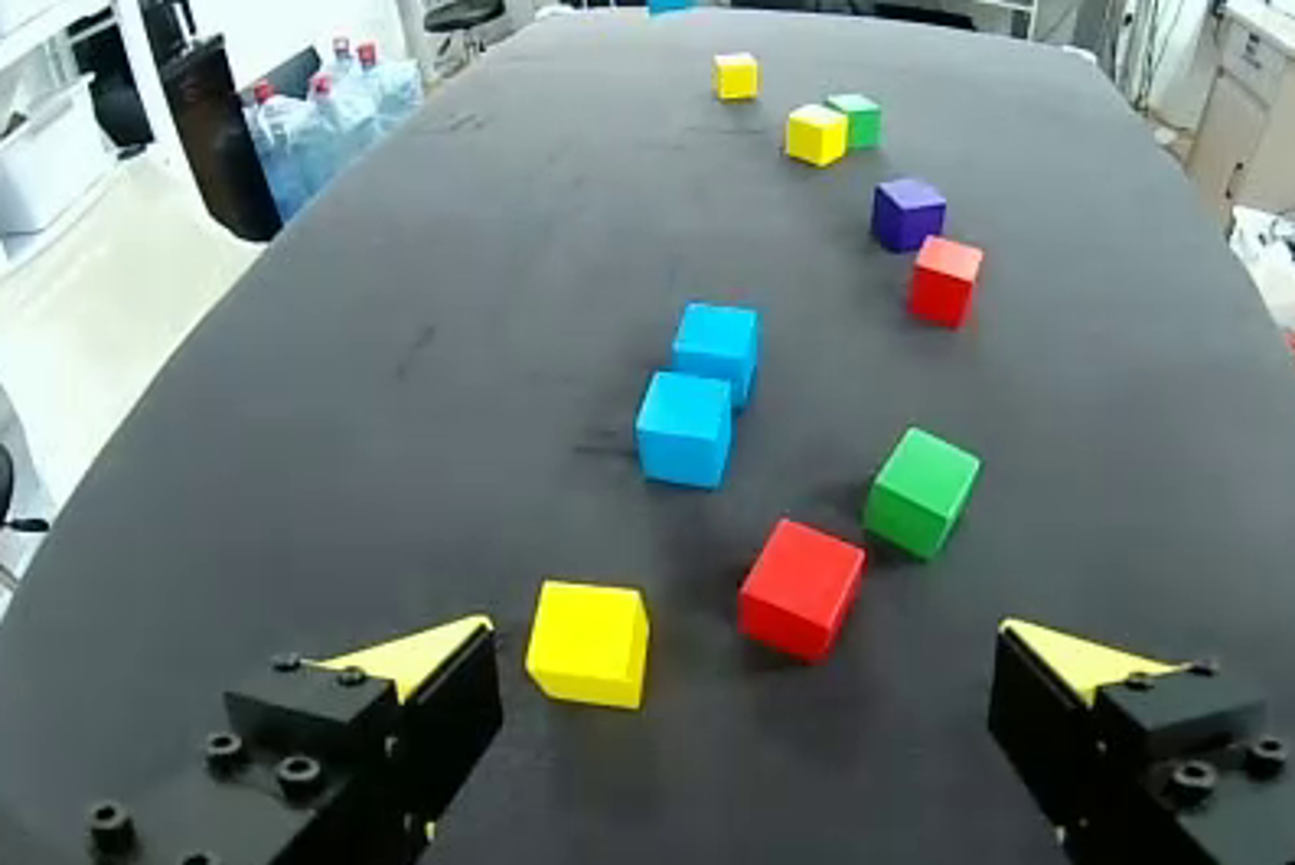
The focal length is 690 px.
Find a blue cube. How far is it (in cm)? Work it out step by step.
Location: (686, 416)
Endpoints: (683, 377), (683, 484)
Span in the image = 484 - 377 = 107 px
True span ≈ 4.1 cm
Distance from the camera = focal length · true span / span in the image = 690 · 4.1 / 107 = 26.4 cm
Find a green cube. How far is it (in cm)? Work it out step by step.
Location: (924, 481)
Endpoints: (893, 544), (944, 441)
Span in the image = √((944 - 893)² + (544 - 441)²) = 115 px
True span ≈ 4.1 cm
Distance from the camera = focal length · true span / span in the image = 690 · 4.1 / 115 = 24.6 cm
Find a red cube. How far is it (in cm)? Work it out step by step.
Location: (800, 585)
Endpoints: (752, 570), (845, 609)
Span in the image = √((845 - 752)² + (609 - 570)²) = 101 px
True span ≈ 3.1 cm
Distance from the camera = focal length · true span / span in the image = 690 · 3.1 / 101 = 21.2 cm
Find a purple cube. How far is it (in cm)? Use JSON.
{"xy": [901, 204], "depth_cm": 36.3}
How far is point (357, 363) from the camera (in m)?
0.312
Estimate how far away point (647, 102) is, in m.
0.536
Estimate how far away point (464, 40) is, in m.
2.288
